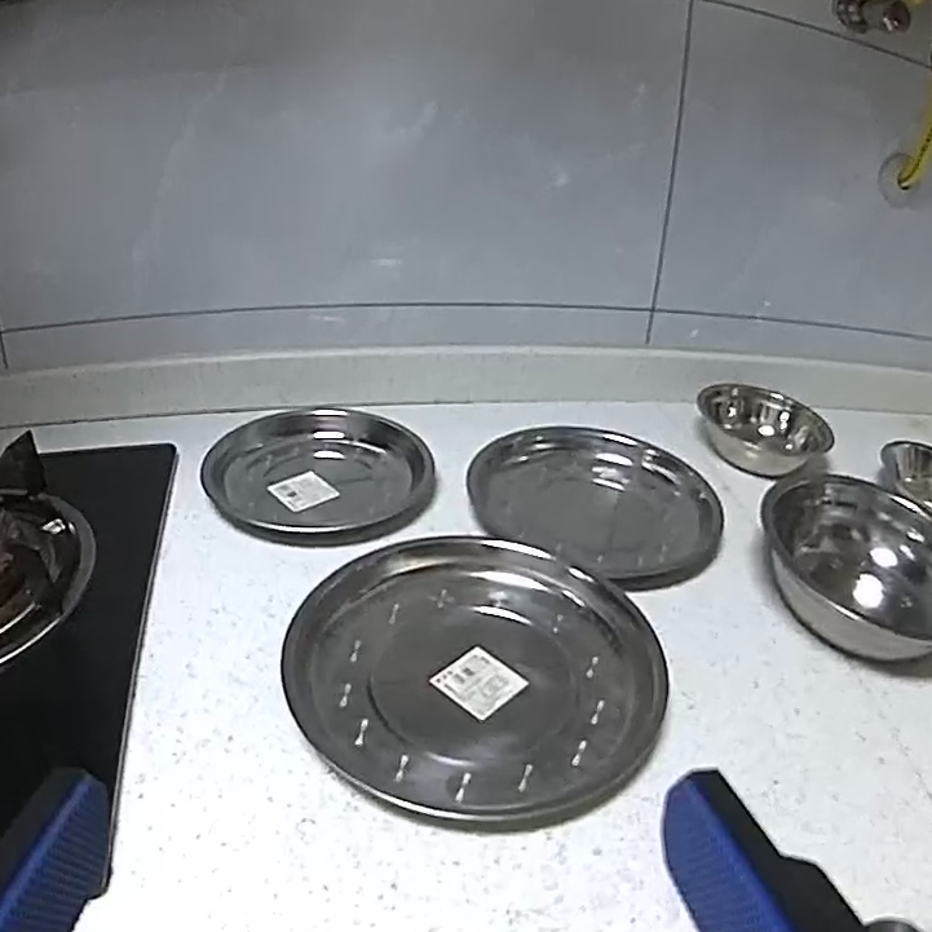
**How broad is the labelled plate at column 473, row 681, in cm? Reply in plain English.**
The span of the labelled plate at column 473, row 681 from edge to edge is 20.1 cm.

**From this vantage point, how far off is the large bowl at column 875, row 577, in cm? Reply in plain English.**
Along the camera's viewing axis, the large bowl at column 875, row 577 is 48.8 cm out.

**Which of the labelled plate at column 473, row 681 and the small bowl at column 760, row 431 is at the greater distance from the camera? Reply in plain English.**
Given the labelled plate at column 473, row 681 and the small bowl at column 760, row 431, the farther one from the lens is the small bowl.

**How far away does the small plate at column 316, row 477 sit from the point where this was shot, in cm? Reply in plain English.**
From the lens, the small plate at column 316, row 477 is about 57.8 cm away.

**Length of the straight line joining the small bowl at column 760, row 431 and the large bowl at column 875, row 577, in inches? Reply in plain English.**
Measured point to point, the small bowl at column 760, row 431 and the large bowl at column 875, row 577 are 7.3 in apart.

